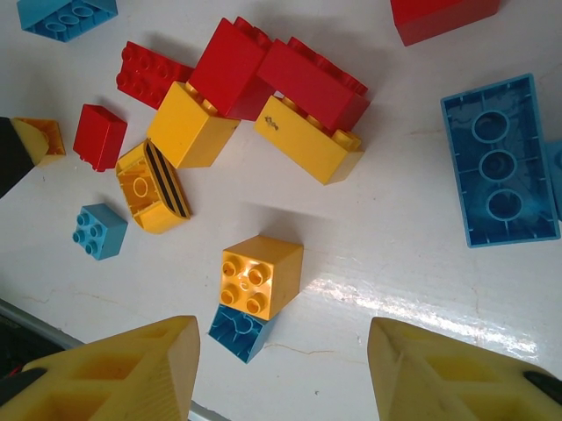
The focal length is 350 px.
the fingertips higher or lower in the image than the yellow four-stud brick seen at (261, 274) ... lower
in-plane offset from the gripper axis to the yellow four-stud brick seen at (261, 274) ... 0.011 metres to the left; 0.033 metres down
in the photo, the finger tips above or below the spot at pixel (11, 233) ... below
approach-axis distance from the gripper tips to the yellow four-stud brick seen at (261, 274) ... 0.070 metres
